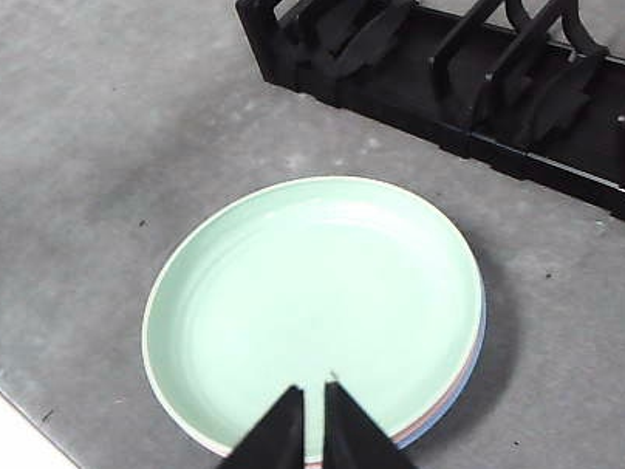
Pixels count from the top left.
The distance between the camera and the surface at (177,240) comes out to twenty inches.
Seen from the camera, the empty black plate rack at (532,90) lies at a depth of nineteen inches.
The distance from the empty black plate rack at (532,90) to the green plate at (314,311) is nine inches.
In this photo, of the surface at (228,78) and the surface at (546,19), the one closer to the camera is the surface at (546,19).
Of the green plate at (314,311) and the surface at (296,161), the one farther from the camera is the surface at (296,161).
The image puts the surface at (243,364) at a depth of seventeen inches.
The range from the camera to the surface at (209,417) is sixteen inches.
